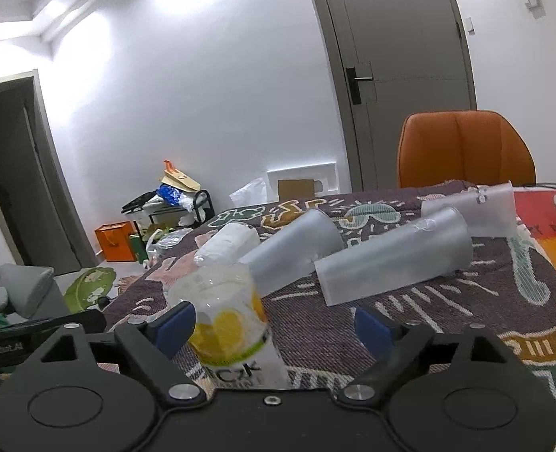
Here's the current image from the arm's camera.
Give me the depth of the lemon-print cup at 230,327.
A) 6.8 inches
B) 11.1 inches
A
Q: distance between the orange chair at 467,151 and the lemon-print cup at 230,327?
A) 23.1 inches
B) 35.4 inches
B
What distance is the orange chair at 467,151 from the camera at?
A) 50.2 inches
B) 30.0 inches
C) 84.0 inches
B
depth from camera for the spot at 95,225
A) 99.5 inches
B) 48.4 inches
A
